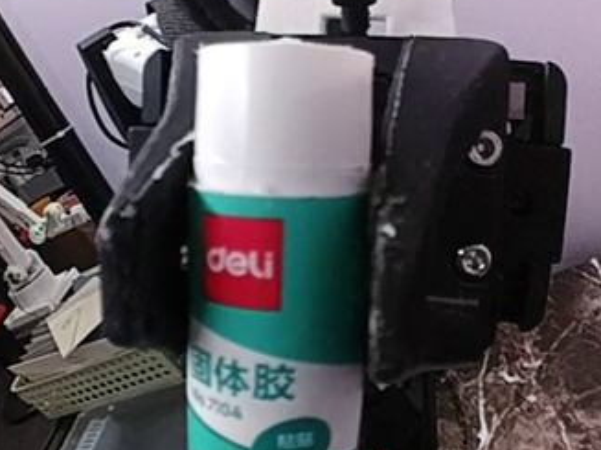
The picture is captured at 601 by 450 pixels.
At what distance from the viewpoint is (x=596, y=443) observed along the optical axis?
434 millimetres

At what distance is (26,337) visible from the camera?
1.24m

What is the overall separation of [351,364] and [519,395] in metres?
0.50

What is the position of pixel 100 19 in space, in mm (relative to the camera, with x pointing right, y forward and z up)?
(-206, 609, 215)

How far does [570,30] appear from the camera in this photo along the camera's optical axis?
1.818 ft

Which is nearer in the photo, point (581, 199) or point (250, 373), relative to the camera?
point (250, 373)

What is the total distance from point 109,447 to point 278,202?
779mm

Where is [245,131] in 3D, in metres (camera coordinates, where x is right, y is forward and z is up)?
(-0.006, 0.066, 0.010)

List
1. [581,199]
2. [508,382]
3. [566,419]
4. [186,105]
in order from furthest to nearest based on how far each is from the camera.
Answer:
[581,199]
[508,382]
[566,419]
[186,105]

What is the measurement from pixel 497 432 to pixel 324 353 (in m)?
0.49

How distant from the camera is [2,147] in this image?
2.810 ft

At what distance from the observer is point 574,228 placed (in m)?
0.65

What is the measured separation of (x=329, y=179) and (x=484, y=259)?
64 millimetres

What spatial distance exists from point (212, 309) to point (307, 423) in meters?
0.02

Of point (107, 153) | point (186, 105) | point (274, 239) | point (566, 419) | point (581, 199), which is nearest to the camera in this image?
point (274, 239)

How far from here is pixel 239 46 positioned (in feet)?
0.22

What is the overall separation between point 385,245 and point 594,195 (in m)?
0.64

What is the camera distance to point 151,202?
6.8 cm

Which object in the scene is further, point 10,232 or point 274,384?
point 10,232

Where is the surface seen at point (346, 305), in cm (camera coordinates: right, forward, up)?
(0.5, 7.0, -0.9)

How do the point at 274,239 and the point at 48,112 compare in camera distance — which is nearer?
the point at 274,239

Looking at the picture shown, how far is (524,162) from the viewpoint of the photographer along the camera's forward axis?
0.437 ft

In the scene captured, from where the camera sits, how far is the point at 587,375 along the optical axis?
49.7 cm
